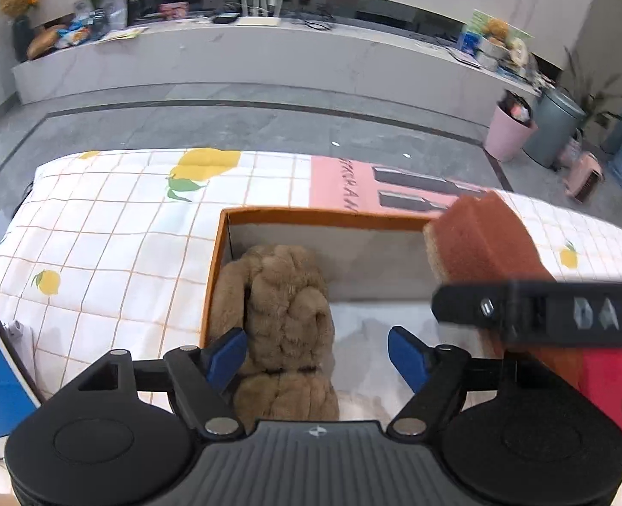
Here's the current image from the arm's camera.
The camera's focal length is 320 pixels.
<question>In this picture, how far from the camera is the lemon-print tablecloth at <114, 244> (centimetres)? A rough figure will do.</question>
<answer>28 centimetres</answer>
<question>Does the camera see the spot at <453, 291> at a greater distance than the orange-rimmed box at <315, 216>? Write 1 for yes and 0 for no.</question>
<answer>0</answer>
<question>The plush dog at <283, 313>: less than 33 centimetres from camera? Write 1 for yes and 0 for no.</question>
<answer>1</answer>
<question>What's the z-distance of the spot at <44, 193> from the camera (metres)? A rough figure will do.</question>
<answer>0.31 metres</answer>
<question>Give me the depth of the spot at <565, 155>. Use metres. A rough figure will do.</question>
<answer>1.27 metres</answer>
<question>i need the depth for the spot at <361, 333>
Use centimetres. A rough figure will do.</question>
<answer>26 centimetres</answer>
